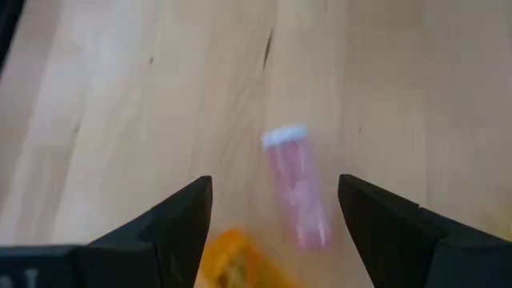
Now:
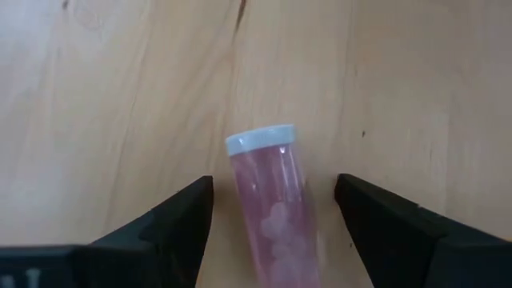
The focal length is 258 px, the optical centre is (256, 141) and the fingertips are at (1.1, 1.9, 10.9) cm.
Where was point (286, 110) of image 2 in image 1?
[303, 116]
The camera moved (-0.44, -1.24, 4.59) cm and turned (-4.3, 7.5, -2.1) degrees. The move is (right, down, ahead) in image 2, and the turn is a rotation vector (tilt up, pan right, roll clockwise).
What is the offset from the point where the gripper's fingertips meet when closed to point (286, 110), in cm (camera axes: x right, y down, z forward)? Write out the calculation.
Same point in image 1: (303, 116)
Lens distortion: small
With the camera's turn undone = (303, 116) rotated by (4.3, -7.5, 2.1) degrees = (270, 98)
Shift in x = 270 - 286 = -16 px
Pixels from centre = 270 - 256 = 14 px
Depth = (focal length * move right - pixels from centre * move ahead) / shift = (258 * (-0.44) - 14 * 4.59) / (-16) = (-113.52 - 64.26) / (-16) = -177.78 / (-16) = 11.1 cm
Right of the camera = (x - centre x) * depth / focal length = (286 - 256) * 11.1 / 258 = 1.3 cm
Down from the camera = (y - centre y) * depth / focal length = (110 - 141) * 11.1 / 258 = -1.3 cm
Offset = (right, down, depth) - fingertips = (1.3, -1.3, 11.1) - (1.1, 1.9, 10.9) = (0.2, -3.2, 0.2) cm
Would closing now pinch that exact spot? no
